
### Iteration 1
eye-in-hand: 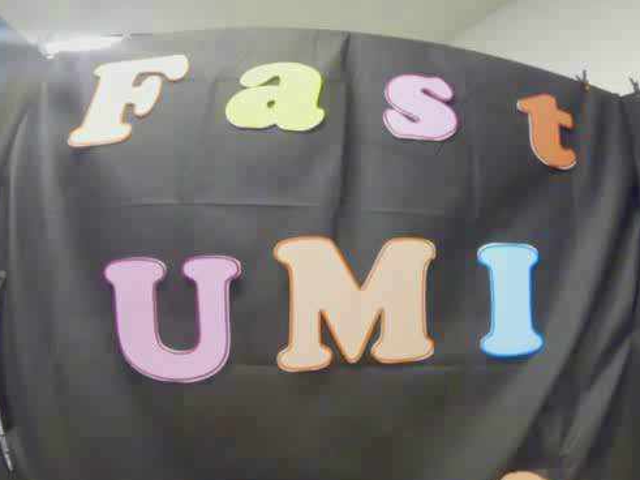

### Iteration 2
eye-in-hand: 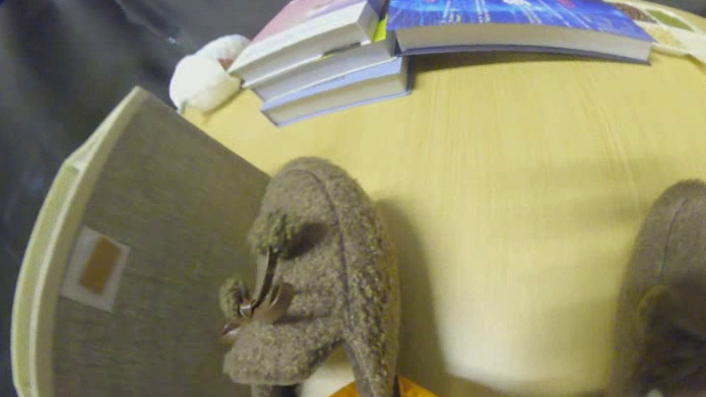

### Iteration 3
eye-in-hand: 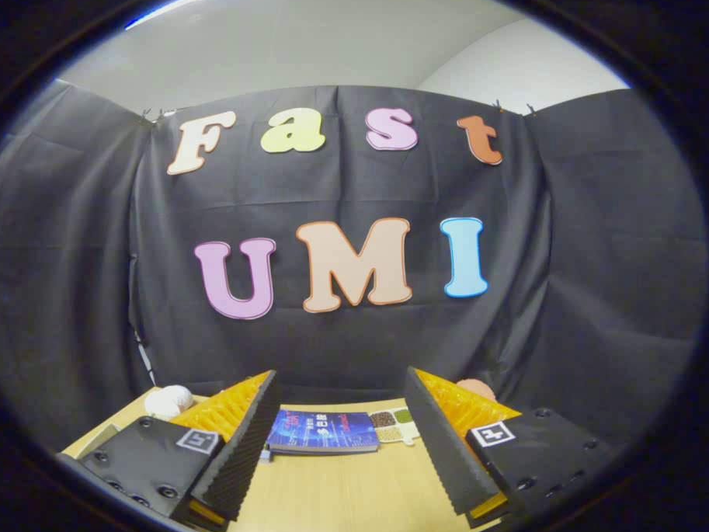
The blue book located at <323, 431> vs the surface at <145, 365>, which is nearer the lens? The blue book located at <323, 431>.
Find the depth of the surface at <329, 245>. 31.7 inches.
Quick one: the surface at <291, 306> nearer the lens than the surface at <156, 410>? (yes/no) No.
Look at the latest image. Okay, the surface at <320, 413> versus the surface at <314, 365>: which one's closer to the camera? The surface at <320, 413>.
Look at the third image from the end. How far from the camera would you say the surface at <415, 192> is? 38.8 inches.
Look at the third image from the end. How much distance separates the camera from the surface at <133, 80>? 40.1 inches.
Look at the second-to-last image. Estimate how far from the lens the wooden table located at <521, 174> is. 8.5 inches.
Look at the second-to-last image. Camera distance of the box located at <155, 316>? 6.4 inches.
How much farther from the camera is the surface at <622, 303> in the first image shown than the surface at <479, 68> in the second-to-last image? 24.7 inches.
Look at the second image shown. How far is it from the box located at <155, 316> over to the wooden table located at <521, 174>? 10.4 inches.
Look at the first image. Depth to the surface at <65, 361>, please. 33.2 inches.
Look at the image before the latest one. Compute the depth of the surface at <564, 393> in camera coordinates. 4.8 inches.
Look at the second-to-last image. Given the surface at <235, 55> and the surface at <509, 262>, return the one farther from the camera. The surface at <235, 55>.
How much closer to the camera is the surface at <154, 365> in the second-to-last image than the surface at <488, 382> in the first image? 29.6 inches.
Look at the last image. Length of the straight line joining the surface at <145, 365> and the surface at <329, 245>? 38.7 inches.
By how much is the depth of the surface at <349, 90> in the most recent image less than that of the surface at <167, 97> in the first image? 8.0 inches.
